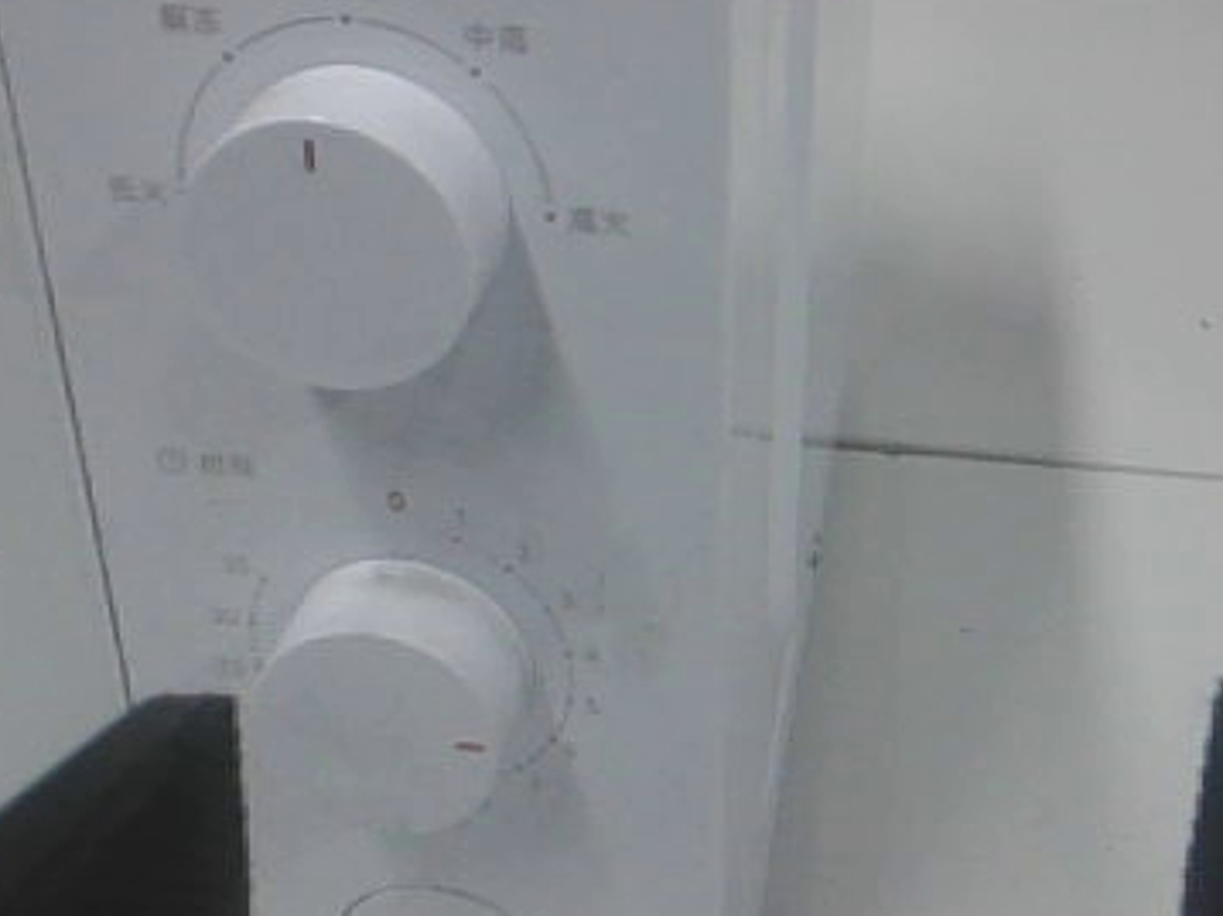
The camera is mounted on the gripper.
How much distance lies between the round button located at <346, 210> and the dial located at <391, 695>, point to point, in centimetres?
7.3 cm
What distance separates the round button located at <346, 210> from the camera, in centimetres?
20.2 cm
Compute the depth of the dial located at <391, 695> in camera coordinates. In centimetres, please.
23.6 cm
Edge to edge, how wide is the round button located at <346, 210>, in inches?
1.4 in
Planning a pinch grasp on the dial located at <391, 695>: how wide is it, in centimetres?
3.5 cm
